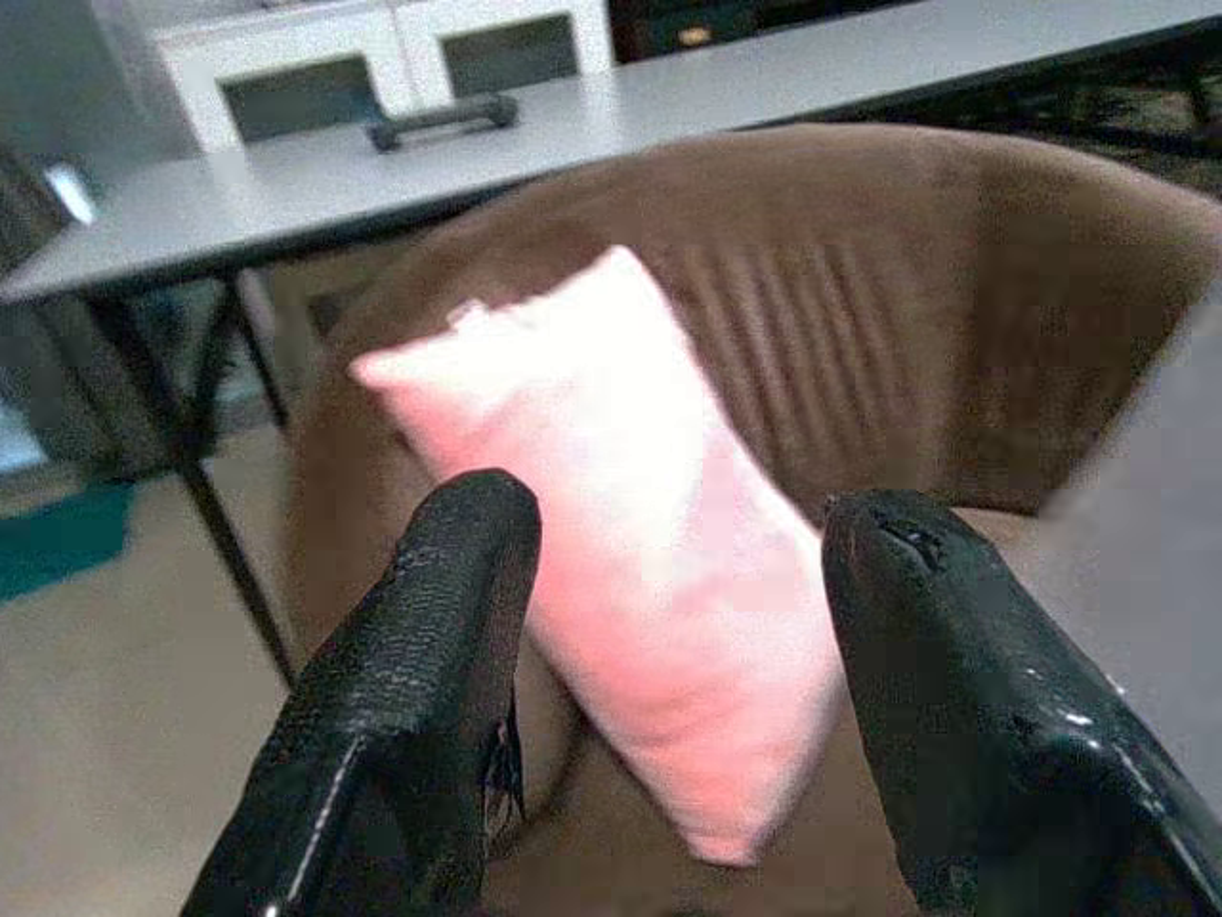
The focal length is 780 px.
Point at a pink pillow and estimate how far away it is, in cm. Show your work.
Location: (680, 616)
Opposite edges: (494, 313), (805, 765)
Size in the image = sqrt((805 - 494)^2 + (765 - 313)^2) = 549 px
Real size ≈ 36.3 cm
Distance from the camera = focal length * real size / size in the image = 780 * 36.3 / 549 = 51.6 cm
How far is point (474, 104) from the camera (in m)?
1.019
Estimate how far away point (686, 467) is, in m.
0.530
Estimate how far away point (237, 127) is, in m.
1.270
